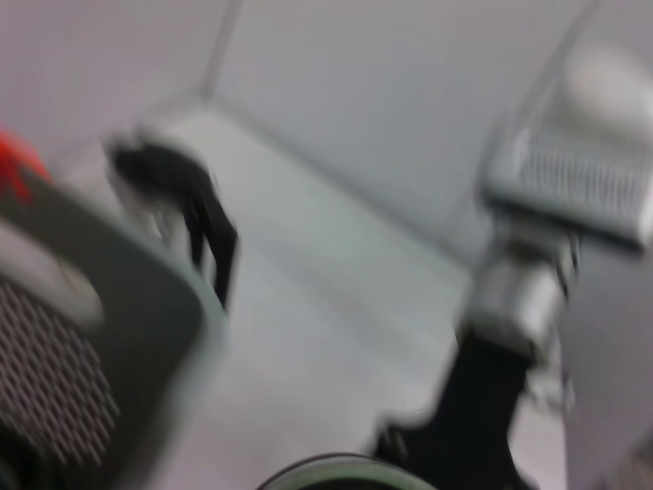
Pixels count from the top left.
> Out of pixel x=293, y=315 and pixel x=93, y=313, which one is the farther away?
pixel x=293, y=315
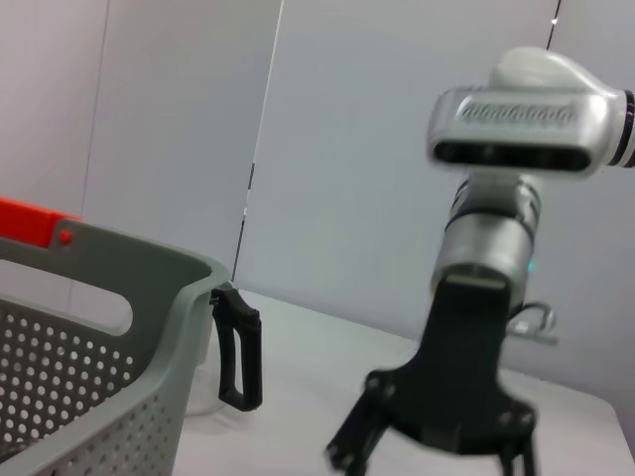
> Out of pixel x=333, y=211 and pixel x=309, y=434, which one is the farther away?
pixel x=333, y=211
